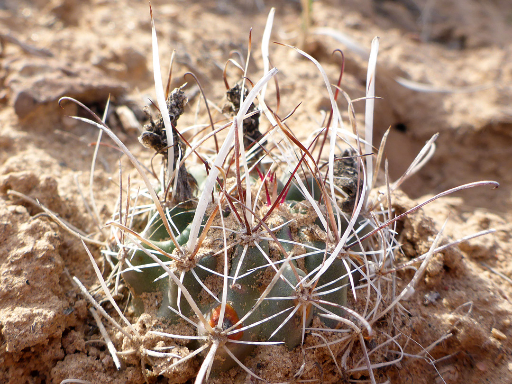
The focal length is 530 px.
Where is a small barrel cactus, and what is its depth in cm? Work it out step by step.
Position in the image: (249, 254)
Endpoints: (130, 251), (352, 262)
Apparent span = sqrt((352 - 130)^2 + (262 - 251)^2) = 222 px
Real span: about 4.8 cm
Depth = focal length * real span / apparent span = 530 * 4.8 / 222 = 11.5 cm
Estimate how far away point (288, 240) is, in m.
0.12
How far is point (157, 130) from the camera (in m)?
0.12
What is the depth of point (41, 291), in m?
0.12
